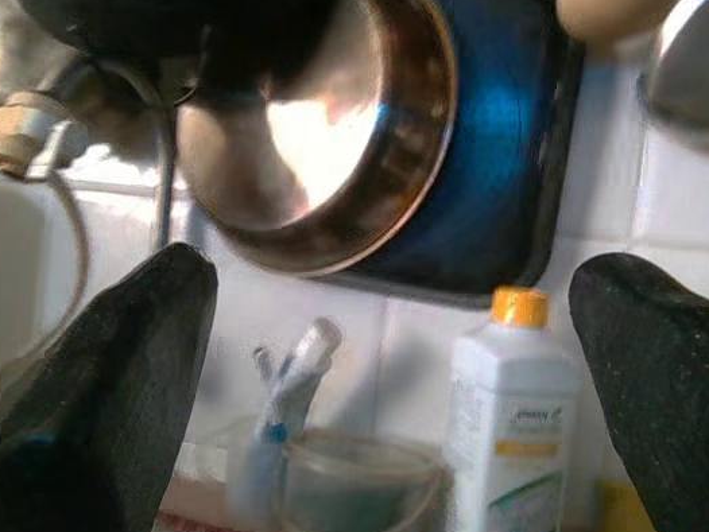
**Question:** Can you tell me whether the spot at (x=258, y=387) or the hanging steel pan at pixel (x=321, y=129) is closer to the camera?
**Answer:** The hanging steel pan at pixel (x=321, y=129)

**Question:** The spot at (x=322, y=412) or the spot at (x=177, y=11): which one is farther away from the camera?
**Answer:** The spot at (x=322, y=412)

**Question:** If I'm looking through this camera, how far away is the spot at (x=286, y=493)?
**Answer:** Around 39.3 centimetres

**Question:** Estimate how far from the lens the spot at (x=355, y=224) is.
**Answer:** Around 41.7 centimetres

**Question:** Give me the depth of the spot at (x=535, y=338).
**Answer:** Around 36.8 centimetres

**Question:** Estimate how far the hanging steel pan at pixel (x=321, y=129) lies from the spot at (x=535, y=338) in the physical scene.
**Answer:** Around 21.2 centimetres

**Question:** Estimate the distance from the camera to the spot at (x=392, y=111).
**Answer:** Around 37.9 centimetres

